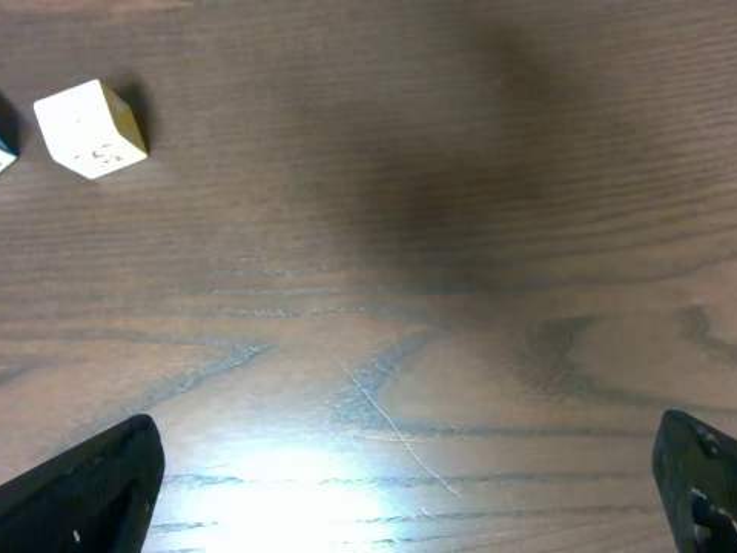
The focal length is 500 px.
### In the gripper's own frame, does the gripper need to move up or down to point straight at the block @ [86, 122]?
Shift up.

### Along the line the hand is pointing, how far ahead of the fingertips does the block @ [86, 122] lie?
About 15.4 centimeters along the axis.

